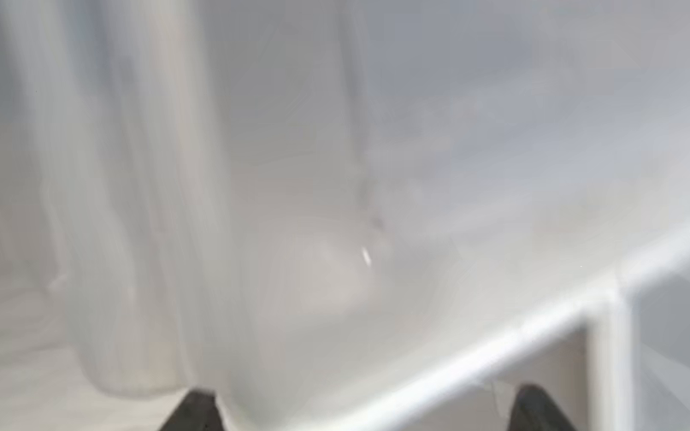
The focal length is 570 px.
(1) Along the viewing direction, how far away is the surface at <548, 423>?
Solution: 8.9 cm
(2) How far into the scene is the surface at <48, 377>, counting from the camera?
Solution: 16.4 cm
(3) From this vantage point, how far off is the surface at <79, 390>?
Solution: 16.9 cm
(4) the depth at the surface at <23, 333>?
Solution: 15.8 cm
(5) Let me check the distance from the surface at <61, 275> to the surface at <38, 323>.
Solution: 1.3 cm
(6) Estimate the camera's range to the surface at <61, 275>.
Solution: 15.8 cm
